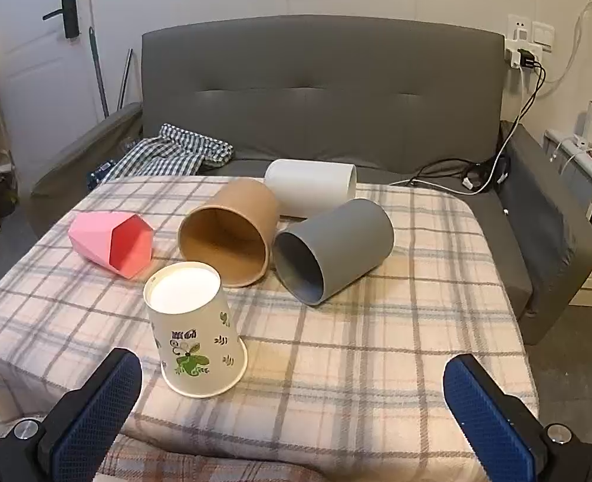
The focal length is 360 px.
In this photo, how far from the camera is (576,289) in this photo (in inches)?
22.03

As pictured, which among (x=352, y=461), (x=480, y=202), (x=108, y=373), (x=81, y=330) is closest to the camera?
(x=108, y=373)

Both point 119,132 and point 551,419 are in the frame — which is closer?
point 551,419

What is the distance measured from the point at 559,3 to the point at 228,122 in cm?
114.3

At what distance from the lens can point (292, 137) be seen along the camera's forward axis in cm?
104.8

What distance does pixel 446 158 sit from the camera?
96.5cm

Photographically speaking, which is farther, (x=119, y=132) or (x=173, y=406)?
(x=119, y=132)

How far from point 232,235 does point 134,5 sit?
117.2cm

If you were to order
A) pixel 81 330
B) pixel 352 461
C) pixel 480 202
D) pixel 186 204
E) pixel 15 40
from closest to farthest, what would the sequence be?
1. pixel 352 461
2. pixel 81 330
3. pixel 186 204
4. pixel 480 202
5. pixel 15 40

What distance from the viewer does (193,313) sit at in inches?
8.35

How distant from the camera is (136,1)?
1.016m

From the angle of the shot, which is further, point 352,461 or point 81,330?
point 81,330

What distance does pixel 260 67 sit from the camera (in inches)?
38.62

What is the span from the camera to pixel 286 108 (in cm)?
101.7

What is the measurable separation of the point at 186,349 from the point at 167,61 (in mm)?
1102

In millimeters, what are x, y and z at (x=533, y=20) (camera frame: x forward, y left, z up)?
(784, -726, 675)

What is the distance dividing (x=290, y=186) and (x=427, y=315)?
0.672 feet

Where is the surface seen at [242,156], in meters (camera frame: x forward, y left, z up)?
(1.103, 0.167, 0.261)

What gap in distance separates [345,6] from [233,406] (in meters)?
1.088

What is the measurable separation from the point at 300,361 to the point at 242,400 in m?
0.056

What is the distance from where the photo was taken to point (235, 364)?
0.827 ft

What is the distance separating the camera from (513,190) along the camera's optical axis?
807 millimetres

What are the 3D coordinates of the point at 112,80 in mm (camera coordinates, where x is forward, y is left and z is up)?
(1210, 722, 638)
